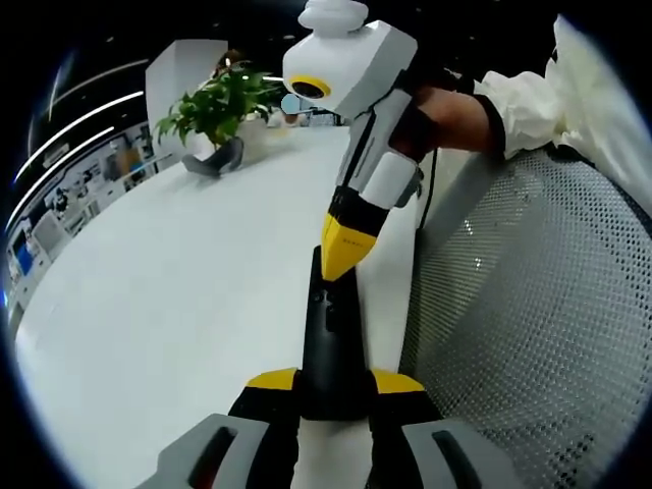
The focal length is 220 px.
How far is the leafy green plant at pixel (219, 107) from me, looking through this camera? Answer in a sentence.
Answer:
In camera coordinates, the leafy green plant at pixel (219, 107) has a depth of 38.9 cm.
Distance from the leafy green plant at pixel (219, 107) to the spot at (239, 148)? Answer in a sentence.
Answer:
The spot at (239, 148) and the leafy green plant at pixel (219, 107) are 13.8 cm apart.
Straight-line distance, the smooth white desk at pixel (173, 295) to the spot at (378, 289)? Answer in a sentence.
Answer:
Measured point to point, the smooth white desk at pixel (173, 295) and the spot at (378, 289) are 20.3 cm apart.
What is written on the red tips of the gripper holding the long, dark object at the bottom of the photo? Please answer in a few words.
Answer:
The tips are yellow, not red.
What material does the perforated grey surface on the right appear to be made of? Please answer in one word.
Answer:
Metal
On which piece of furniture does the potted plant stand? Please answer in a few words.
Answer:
On the white table.
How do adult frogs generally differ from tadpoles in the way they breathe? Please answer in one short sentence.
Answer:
Adult frogs generally breathe with lungs and through their skin, whereas tadpoles use gills.
